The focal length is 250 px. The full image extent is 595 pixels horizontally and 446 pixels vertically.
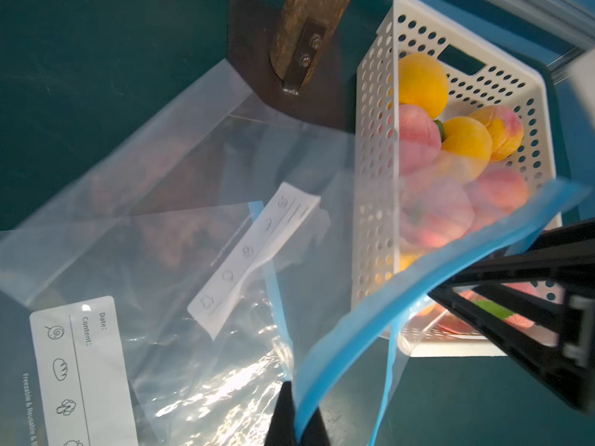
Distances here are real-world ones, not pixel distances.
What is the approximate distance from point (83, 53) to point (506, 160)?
50.2 centimetres

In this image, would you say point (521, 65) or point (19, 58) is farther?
point (521, 65)

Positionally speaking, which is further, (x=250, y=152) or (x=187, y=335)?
(x=250, y=152)

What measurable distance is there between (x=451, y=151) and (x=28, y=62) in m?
0.409

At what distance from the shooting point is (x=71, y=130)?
0.694ft

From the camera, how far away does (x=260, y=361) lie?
225mm

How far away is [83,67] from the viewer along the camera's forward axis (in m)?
0.224

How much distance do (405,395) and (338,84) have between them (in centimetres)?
34.9

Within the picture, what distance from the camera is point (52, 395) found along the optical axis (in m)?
0.171

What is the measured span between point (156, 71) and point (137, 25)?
4.5cm

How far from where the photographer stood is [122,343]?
0.630 feet

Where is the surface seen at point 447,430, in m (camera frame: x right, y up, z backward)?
(0.179, -0.231, -0.282)

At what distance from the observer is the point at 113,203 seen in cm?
21.0

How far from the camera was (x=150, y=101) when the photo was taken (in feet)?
0.779

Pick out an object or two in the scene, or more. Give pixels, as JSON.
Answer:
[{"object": "blue zipper strip", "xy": [426, 278]}]

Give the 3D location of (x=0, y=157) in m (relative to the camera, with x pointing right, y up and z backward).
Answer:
(-0.226, 0.047, -0.192)

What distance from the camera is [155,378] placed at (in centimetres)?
19.5

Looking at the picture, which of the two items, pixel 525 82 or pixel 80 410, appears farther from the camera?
pixel 525 82
